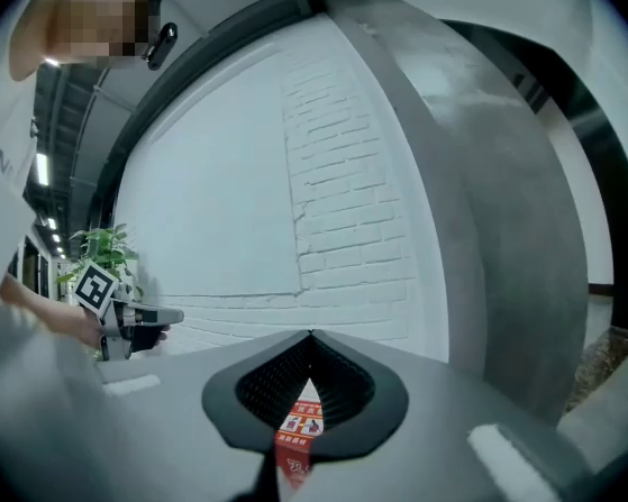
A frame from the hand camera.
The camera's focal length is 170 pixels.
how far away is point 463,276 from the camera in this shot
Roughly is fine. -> 304 millimetres.
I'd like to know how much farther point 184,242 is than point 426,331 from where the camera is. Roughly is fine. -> 398 millimetres.
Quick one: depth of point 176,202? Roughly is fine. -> 902 millimetres.
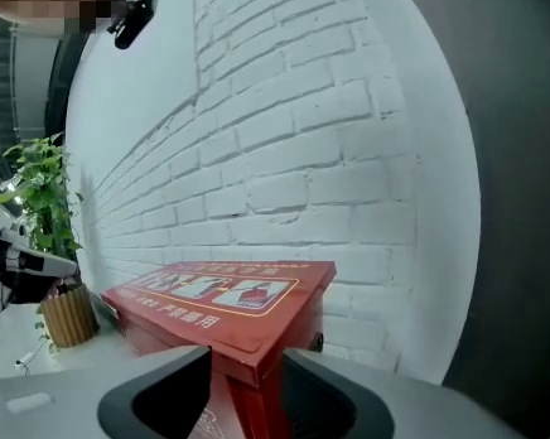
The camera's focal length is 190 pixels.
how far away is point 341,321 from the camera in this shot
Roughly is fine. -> 294 millimetres.
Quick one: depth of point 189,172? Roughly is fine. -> 446 millimetres.
